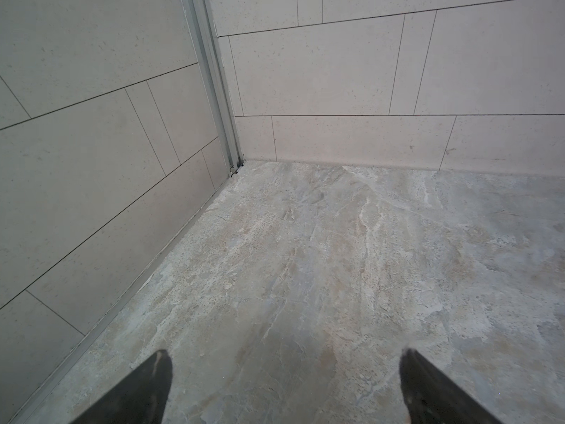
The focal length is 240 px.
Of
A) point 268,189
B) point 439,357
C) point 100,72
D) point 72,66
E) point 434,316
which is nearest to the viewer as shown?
point 439,357

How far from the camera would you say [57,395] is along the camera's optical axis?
0.635ft

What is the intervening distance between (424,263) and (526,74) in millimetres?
287

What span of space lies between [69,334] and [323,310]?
296mm

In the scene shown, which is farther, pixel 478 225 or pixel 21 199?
pixel 478 225

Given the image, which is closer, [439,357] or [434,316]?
[439,357]

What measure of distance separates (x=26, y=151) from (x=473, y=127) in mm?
563

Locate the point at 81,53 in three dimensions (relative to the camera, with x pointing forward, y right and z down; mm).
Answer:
(271, -220, -162)

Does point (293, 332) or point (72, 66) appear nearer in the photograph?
point (293, 332)

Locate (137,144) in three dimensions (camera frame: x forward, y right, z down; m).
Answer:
(0.338, -0.203, -0.087)

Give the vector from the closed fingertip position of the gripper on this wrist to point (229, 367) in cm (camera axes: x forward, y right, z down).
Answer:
(10.5, -4.5, 6.9)

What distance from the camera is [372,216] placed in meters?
0.322

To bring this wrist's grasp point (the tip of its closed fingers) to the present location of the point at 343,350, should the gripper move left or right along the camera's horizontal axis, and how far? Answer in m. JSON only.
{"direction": "right", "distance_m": 0.053}

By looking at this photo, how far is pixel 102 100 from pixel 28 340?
25.8 centimetres

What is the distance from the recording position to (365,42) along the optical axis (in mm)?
360

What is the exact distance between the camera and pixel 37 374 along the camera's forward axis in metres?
0.243

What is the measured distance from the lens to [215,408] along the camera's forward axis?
175 mm

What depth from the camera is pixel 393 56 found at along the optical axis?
0.358 metres

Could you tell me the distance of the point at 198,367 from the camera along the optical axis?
0.199 meters

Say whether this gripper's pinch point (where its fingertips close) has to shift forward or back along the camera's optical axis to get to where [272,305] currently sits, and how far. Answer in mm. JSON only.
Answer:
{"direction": "forward", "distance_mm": 146}

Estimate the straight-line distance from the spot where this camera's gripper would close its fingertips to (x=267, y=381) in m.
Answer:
0.119

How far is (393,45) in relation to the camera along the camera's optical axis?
351mm

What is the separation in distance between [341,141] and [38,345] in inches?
19.41

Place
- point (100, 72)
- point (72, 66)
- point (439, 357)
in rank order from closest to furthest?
point (439, 357) → point (72, 66) → point (100, 72)

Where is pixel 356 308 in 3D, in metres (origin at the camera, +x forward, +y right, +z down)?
(0.223, 0.072, 0.088)

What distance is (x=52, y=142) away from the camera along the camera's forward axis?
0.826 feet

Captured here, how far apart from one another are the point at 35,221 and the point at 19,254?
0.104 ft
